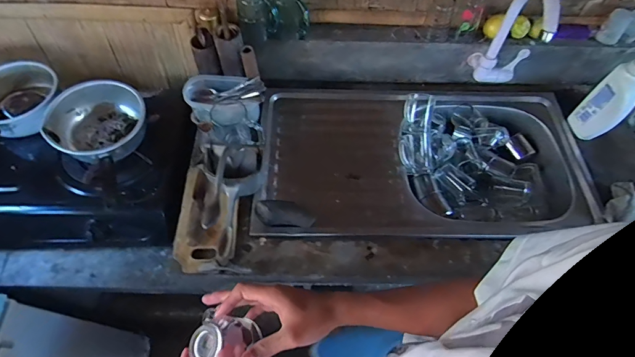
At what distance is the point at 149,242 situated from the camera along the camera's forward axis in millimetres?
819

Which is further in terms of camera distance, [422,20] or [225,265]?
[422,20]

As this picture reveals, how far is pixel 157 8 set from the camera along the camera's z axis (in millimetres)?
864

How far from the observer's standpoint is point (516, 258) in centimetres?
46.0

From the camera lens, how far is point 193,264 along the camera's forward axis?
68.8 cm

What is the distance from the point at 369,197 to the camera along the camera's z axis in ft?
2.55

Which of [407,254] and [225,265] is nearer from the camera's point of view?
[225,265]

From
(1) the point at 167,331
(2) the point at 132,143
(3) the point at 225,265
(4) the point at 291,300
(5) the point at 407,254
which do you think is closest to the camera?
(4) the point at 291,300

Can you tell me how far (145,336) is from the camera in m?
1.37

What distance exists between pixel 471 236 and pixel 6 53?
1210 mm

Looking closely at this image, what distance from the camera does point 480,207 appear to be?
0.85m

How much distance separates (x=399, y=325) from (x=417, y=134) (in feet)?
1.73

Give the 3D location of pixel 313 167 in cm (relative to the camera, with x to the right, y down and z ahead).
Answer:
(-0.9, -2.4, 82.3)

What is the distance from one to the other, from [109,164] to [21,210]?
24.7 centimetres

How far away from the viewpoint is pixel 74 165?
0.80m

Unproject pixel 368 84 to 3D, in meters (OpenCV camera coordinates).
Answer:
(0.136, -0.249, 0.956)

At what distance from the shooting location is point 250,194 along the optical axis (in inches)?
30.10

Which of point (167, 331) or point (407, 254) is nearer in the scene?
point (407, 254)

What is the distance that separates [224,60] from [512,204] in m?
0.76

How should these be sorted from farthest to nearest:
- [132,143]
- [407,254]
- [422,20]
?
1. [422,20]
2. [132,143]
3. [407,254]

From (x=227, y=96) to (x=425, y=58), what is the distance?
1.621 feet

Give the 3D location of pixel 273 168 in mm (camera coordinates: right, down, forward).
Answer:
(-100, -22, 821)

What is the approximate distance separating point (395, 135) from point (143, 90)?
2.309ft
